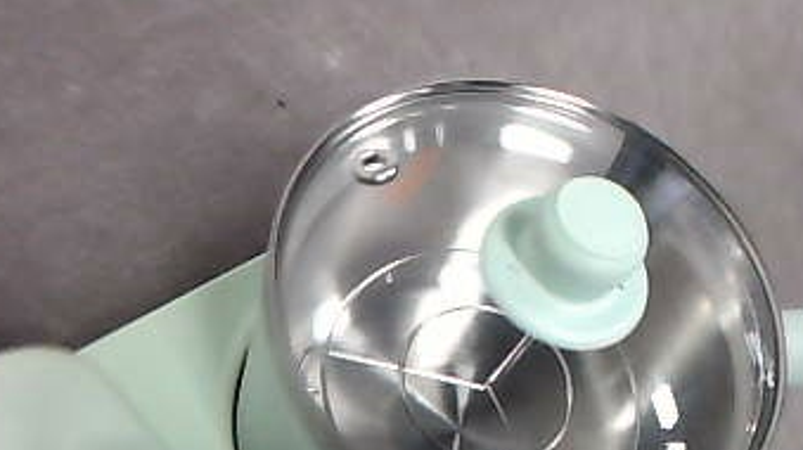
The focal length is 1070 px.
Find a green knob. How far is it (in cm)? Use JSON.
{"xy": [569, 259], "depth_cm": 27.7}
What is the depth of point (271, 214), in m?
0.463
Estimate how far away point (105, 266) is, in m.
0.425
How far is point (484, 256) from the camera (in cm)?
29.1
